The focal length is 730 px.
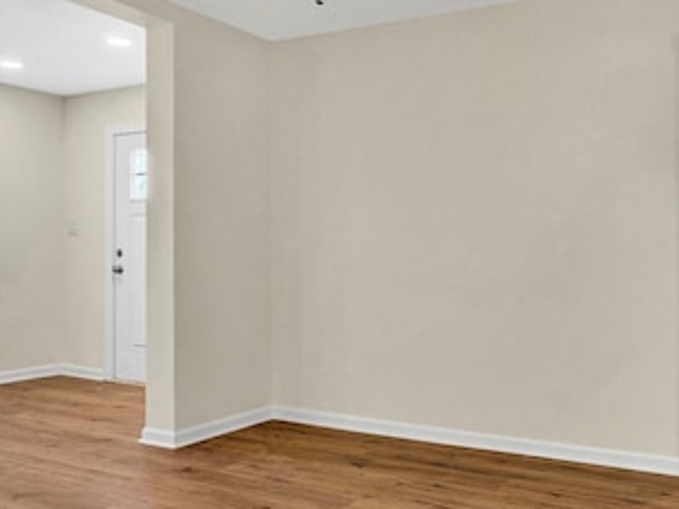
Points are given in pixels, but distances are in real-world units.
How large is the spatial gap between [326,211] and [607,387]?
197cm

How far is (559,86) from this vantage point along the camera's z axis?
152 inches

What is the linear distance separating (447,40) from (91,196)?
3.79 meters

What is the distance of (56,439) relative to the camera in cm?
428

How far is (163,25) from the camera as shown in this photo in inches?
160

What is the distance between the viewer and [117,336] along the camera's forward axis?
20.8 ft

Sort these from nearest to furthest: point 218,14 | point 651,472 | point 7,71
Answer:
point 651,472, point 218,14, point 7,71

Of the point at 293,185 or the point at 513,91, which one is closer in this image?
the point at 513,91

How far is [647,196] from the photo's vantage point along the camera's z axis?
3648mm

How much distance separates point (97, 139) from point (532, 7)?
4121mm

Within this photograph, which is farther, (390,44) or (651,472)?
(390,44)

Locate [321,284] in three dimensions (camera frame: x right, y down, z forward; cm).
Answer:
(-11, 19, 466)

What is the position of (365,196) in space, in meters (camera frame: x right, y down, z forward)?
(0.16, -0.36, 4.49)

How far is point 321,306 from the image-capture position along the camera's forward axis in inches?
183

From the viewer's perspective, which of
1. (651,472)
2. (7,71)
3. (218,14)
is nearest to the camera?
(651,472)

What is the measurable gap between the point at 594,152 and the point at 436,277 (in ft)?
3.64

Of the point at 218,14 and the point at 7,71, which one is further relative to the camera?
the point at 7,71

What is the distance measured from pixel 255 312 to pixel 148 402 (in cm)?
91

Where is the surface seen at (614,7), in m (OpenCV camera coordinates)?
(1.41, -1.27, 3.73)

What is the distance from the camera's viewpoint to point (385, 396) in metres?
4.41

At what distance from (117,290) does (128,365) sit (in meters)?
0.66

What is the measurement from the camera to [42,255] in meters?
6.55

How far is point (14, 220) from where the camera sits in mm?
6296
